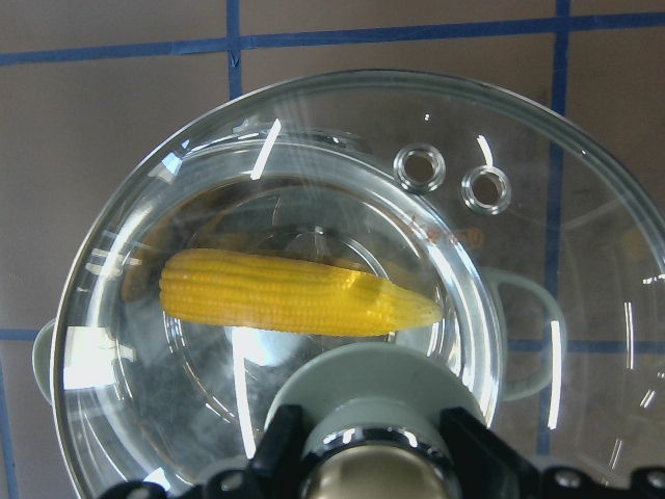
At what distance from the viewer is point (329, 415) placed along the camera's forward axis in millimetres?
138

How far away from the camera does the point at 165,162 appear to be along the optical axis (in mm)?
186

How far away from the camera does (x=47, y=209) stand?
0.41m

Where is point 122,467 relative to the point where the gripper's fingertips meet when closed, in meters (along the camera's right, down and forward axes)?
(-0.103, 0.034, 0.043)

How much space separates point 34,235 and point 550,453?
0.47 metres

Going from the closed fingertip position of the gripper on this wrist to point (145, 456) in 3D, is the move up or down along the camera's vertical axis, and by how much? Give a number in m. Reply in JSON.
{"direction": "down", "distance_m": 0.033}

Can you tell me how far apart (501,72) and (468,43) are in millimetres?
32

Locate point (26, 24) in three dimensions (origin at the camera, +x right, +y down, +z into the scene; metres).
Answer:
(-0.255, -0.181, 0.389)

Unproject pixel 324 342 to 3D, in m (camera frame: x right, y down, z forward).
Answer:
(-0.009, 0.061, 0.303)

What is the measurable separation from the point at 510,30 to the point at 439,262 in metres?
0.20

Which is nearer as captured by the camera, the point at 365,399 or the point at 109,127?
the point at 365,399

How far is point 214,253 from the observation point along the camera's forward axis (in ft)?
0.83

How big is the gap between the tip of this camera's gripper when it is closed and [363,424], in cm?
3.6

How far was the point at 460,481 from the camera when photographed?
107 mm

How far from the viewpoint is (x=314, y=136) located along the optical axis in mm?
199

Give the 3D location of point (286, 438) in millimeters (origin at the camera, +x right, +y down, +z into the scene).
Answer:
(-14, 51, 126)

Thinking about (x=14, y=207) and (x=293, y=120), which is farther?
(x=14, y=207)

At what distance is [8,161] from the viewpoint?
40.8 centimetres

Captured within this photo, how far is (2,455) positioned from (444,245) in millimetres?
473

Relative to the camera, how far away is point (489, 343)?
256mm

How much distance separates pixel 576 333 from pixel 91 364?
0.33m

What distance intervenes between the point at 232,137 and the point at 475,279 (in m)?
0.14

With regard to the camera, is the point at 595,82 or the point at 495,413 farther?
the point at 595,82

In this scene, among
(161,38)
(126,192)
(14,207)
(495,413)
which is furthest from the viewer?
(14,207)

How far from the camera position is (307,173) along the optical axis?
219mm

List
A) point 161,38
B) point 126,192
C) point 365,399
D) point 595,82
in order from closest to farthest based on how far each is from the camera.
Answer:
point 365,399, point 126,192, point 595,82, point 161,38

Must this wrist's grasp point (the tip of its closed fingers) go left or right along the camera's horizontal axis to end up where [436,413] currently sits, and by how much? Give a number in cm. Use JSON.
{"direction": "right", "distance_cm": 1.8}
